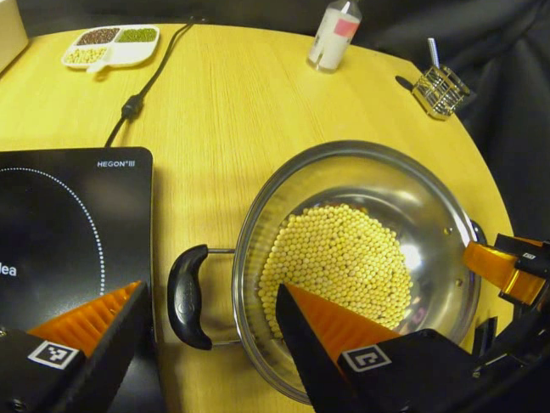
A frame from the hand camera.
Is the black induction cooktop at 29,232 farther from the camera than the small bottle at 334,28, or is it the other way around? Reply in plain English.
The small bottle is the farther one.
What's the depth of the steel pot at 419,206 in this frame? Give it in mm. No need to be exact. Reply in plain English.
The depth is 262 millimetres.
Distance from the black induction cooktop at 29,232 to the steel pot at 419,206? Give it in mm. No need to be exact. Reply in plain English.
I get 359 millimetres.
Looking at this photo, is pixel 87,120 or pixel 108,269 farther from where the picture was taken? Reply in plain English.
Pixel 87,120, by depth.
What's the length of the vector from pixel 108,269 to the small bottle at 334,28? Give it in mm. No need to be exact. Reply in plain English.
Approximately 469 millimetres.
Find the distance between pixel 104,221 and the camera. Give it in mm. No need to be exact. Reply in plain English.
Looks like 171 millimetres.
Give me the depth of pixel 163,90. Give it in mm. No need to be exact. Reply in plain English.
Pixel 163,90 sits about 308 millimetres away.
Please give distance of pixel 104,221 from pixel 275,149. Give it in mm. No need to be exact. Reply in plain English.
Looks like 210 millimetres.
